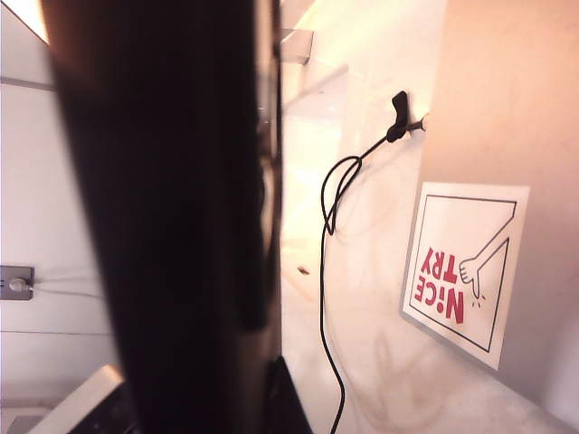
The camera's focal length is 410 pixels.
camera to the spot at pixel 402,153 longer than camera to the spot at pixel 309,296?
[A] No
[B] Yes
A
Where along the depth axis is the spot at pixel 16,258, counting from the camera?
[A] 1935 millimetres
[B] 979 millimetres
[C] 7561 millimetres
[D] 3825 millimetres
B
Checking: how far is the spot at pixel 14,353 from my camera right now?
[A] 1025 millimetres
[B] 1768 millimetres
A
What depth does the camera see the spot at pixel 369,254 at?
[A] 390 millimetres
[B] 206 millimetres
A
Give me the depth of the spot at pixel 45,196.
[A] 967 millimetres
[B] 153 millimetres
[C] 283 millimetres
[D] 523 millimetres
A
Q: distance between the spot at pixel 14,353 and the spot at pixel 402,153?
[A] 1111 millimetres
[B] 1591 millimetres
A
